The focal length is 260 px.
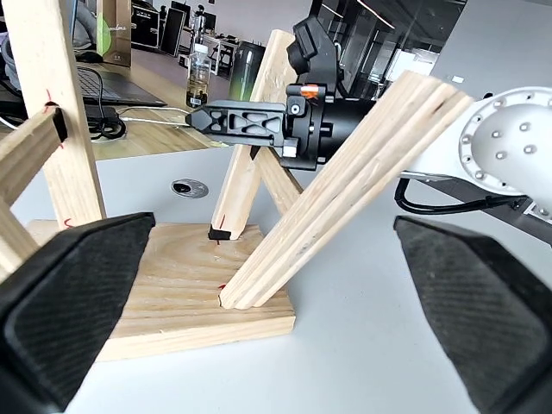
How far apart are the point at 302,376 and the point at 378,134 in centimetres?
21.1

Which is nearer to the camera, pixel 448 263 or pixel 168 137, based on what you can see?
pixel 448 263

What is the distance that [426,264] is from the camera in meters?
0.079

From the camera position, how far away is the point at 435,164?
0.188 metres

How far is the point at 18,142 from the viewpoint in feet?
0.423

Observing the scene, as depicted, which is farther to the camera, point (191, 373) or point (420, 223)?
point (191, 373)

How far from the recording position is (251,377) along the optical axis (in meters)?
0.221

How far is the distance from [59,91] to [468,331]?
0.230m

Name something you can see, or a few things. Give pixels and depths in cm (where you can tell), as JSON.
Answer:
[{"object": "round cable grommet", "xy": [188, 188]}, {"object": "board", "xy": [190, 293], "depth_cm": 24.4}]

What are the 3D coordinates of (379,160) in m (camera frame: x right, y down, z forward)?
(0.058, -0.030, 0.144)

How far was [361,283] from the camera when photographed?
36.0cm

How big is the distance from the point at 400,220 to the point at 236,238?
0.252 meters

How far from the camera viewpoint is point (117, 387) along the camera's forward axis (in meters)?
0.191

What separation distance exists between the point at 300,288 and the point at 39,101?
0.949 ft

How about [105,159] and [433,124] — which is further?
[105,159]

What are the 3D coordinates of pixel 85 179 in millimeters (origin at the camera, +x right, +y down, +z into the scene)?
(-120, -23, 167)

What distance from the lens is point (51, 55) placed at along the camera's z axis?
0.151m

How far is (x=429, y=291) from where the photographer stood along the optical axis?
0.253ft
